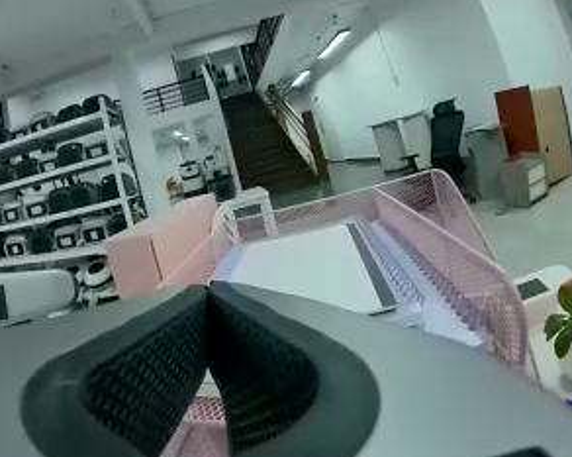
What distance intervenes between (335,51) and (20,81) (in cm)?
493.5

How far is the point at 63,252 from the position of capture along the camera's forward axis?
98.55 inches

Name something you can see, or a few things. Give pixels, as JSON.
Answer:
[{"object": "notebook", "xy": [304, 267]}]

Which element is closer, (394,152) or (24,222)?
(24,222)

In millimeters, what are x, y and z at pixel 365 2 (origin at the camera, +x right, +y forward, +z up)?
(1334, 3522, 3112)

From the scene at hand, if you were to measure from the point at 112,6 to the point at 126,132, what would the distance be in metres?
1.33

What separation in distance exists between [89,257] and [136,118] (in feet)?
5.23

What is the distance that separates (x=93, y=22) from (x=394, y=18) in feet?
12.41

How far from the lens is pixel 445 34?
2804 millimetres

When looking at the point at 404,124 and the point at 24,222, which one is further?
the point at 404,124

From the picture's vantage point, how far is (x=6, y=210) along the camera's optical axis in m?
2.41

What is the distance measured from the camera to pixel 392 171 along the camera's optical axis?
4326 millimetres

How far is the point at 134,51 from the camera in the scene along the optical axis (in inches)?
100.50

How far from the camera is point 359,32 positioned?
159.38 inches

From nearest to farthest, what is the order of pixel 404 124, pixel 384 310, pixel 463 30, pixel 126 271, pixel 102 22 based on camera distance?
pixel 384 310 → pixel 126 271 → pixel 102 22 → pixel 463 30 → pixel 404 124

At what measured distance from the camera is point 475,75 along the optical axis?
275.8cm

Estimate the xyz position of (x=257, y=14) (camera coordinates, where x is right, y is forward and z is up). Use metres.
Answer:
(-0.214, 2.660, 2.287)

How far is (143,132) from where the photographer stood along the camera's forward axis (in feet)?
8.99
